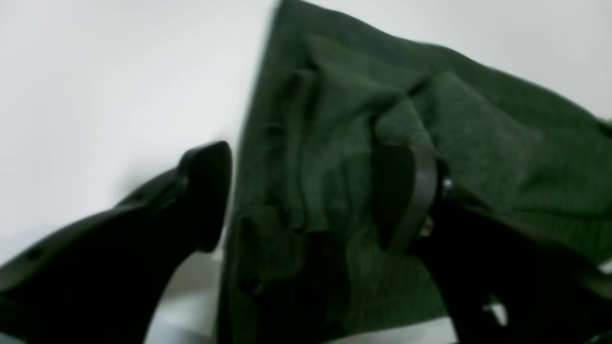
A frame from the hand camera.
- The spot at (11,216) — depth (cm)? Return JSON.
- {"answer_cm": 9.2}
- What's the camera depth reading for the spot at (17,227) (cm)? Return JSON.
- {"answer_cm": 9.3}
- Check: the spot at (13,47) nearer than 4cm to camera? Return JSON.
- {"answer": false}
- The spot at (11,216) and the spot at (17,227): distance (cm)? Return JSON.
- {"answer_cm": 0.4}
